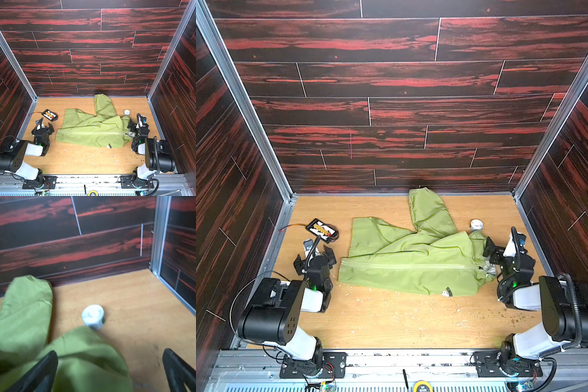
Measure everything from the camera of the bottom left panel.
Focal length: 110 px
Q: How far forward along the gripper's pointing direction does the small white roll located at 93,315 sit relative to the gripper's fingertips? Answer in millimeters. A rough figure will do.
A: 146
Q: So if I just push forward from here, do I pass within 40 millimeters of the small white roll located at 93,315? Yes or no?
A: no
